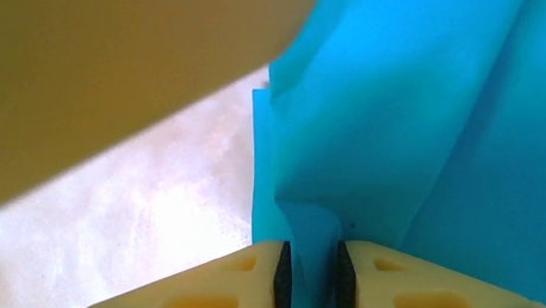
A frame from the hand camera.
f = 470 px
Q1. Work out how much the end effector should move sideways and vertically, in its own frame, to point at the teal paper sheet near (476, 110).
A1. Go 3 centimetres right and 3 centimetres up.

